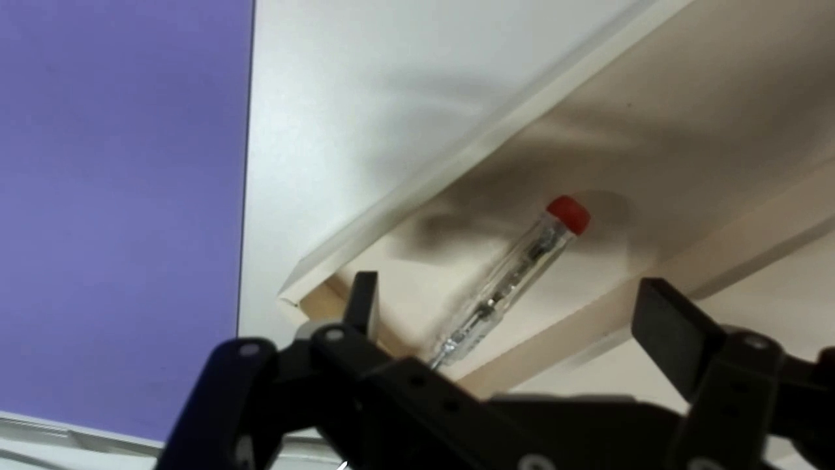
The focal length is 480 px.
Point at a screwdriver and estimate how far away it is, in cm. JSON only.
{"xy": [522, 267], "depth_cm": 18.7}
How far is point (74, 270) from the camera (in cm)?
20.6
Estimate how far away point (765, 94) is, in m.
0.161
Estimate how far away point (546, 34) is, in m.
0.159
